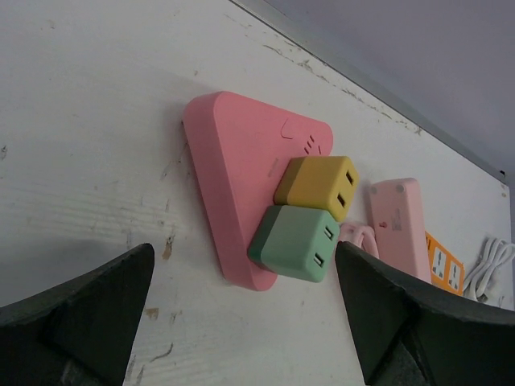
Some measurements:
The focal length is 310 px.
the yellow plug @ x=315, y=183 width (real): 4.9 cm
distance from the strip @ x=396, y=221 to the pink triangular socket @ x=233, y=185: 20.1 cm
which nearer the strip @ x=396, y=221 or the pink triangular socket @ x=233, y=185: the pink triangular socket
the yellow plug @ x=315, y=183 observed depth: 20.1 cm
